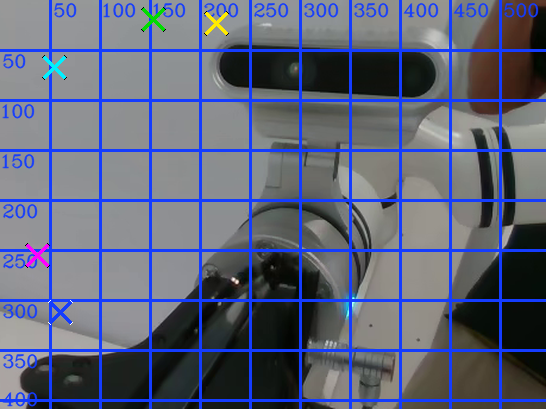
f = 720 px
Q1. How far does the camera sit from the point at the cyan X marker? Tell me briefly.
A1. Looks like 26.8 inches.

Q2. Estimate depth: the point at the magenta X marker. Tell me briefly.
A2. Estimated at 28.2 inches.

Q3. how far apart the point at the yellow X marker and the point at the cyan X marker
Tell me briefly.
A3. ~6.3 inches

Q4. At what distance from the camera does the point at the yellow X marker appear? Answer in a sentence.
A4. It's 26.5 inches away.

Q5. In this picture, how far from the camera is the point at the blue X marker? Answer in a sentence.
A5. Its depth is about 28.6 inches.

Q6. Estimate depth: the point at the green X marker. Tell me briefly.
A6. About 26.5 inches.

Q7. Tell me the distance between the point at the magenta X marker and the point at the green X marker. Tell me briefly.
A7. About 10.2 inches apart.

